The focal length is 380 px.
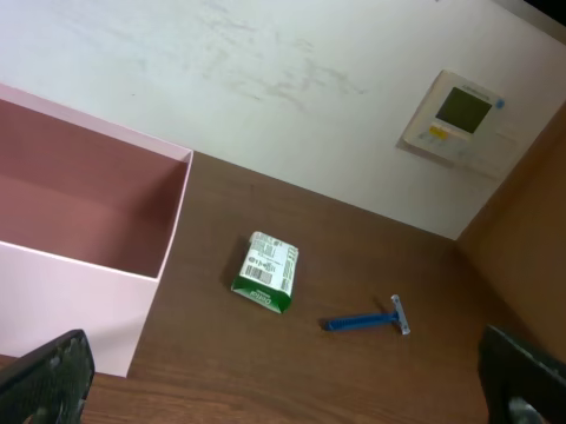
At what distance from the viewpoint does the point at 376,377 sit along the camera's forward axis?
1.168 ft

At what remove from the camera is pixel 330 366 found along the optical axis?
342 mm

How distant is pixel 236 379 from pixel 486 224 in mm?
611

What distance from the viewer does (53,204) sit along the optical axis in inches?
14.28

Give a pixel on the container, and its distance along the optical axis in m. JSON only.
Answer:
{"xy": [31, 283], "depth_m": 0.206}

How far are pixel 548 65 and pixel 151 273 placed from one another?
0.666 m

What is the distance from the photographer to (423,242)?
0.699 meters

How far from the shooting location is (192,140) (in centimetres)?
59.8

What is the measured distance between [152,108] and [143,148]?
0.750 ft

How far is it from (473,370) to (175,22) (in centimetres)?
56.8

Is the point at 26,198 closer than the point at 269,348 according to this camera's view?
No

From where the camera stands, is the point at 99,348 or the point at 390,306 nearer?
the point at 99,348

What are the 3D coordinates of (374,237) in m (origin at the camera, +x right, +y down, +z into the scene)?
(0.147, 0.041, 0.619)

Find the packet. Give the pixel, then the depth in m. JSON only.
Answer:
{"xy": [268, 273], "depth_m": 0.371}

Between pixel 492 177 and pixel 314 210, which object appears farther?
pixel 492 177

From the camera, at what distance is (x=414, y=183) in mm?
690

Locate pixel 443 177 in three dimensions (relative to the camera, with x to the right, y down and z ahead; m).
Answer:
(0.289, -0.062, 0.691)

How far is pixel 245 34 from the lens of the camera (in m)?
0.528

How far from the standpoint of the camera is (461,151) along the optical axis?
0.661 metres
